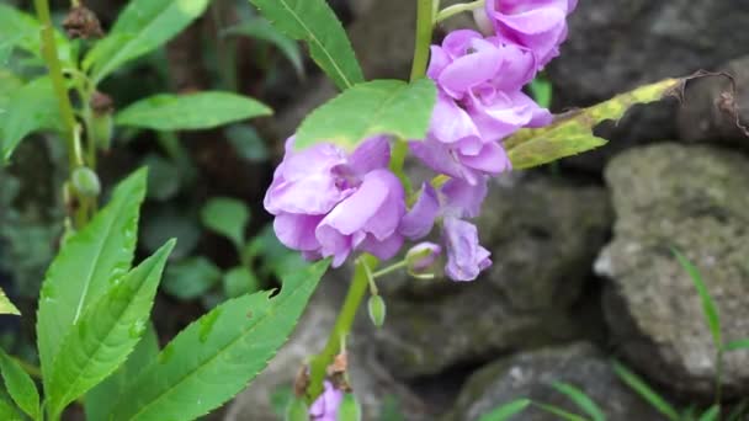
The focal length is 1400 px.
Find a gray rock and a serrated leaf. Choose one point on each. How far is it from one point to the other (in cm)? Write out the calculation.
Gray rock: pixel (511, 288), depth ≈ 58.4 cm
Serrated leaf: pixel (89, 268), depth ≈ 42.7 cm
Offset across the image ≈ 14.6 cm
Depth offset = 58.4 - 42.7 = 15.7 cm
Distance = √(offset across the image² + depth offset²) = √(14.6² + 15.7²) = 21.4 cm
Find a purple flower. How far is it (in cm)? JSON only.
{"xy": [477, 105], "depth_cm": 35.2}
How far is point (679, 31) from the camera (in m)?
0.582
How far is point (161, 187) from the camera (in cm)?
63.5
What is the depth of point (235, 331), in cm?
38.1
